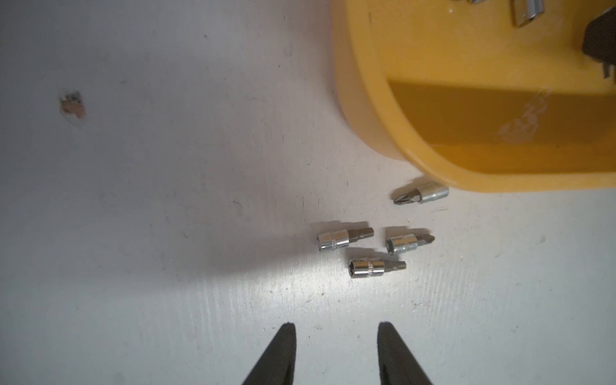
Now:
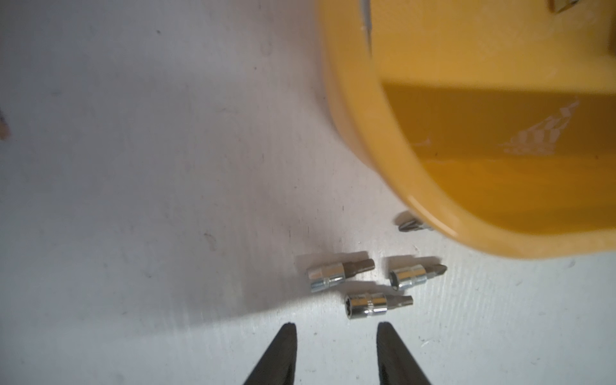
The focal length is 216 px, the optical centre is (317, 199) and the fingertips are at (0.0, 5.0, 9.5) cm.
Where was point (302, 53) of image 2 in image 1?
[316, 55]
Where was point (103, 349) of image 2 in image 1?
[143, 300]
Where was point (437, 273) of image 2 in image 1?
[426, 241]
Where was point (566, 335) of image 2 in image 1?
[540, 305]
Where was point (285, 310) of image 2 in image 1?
[297, 271]
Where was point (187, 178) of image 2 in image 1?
[221, 154]
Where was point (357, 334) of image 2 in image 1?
[359, 296]
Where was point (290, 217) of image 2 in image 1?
[303, 190]
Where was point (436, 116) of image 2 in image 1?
[423, 108]
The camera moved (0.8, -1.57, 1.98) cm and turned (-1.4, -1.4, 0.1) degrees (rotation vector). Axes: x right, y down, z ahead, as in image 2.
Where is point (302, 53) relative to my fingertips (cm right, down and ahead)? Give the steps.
In image 1: (316, 55)
Lens distortion: small
With the camera's turn undone = (316, 55) rotated by (1.4, 1.4, -0.1) degrees = (321, 47)
Parallax in x = 321 - 302 = 19 px
Pixels from centre = 321 - 317 = 4 px
Depth = (focal length · move right - pixels from centre · move ahead) / parallax = (216 · 0.8 - 4 · 1.98) / 19 = (172.8 - 7.92) / 19 = 164.88 / 19 = 8.7 cm
Right of the camera ≈ -0.6 cm
Down from the camera ≈ -5.5 cm
From the fingertips = (right, down, depth) - fingertips = (-0.6, -5.5, 8.7) - (0.0, 5.0, 9.5) = (-0.6, -10.5, -0.8) cm
If I closed now, would that point be between the fingertips? no
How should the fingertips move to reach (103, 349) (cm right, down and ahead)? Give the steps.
In image 1: (143, 300)
Lens distortion: small
With the camera's turn undone = (143, 300) rotated by (1.4, 1.4, -0.1) degrees = (154, 292)
Parallax in y = 292 - 349 = -57 px
Pixels from centre = 292 - 199 = 93 px
Depth = (focal length · move down - pixels from centre · move ahead) / parallax = (216 · (-1.57) - 93 · 1.98) / (-57) = (-339.12 - 184.14) / (-57) = -523.26 / (-57) = 9.2 cm
Right of the camera ≈ -9.2 cm
Down from the camera ≈ 5.9 cm
From the fingertips = (right, down, depth) - fingertips = (-9.2, 5.9, 9.2) - (0.0, 5.0, 9.5) = (-9.2, 0.9, -0.3) cm
If I closed now, would that point be between the fingertips? no
